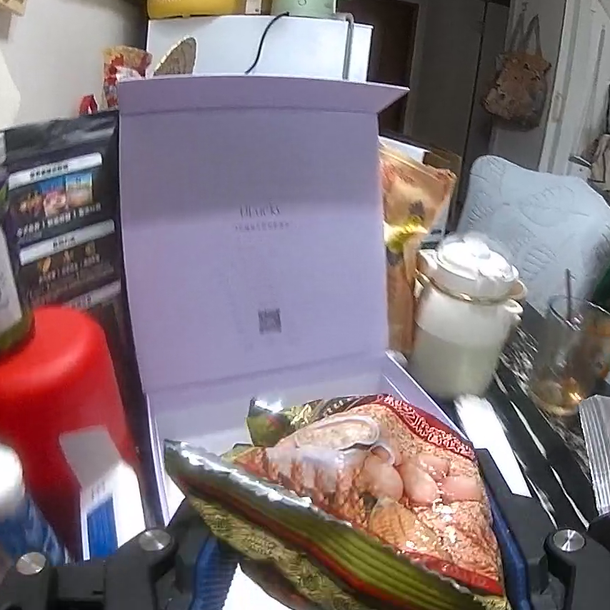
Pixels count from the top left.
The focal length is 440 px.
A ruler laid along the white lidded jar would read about 16 centimeters.
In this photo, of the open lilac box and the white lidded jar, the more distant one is the white lidded jar.
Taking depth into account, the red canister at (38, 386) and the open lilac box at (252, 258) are 20 centimeters apart.
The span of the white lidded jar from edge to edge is 10 centimeters.
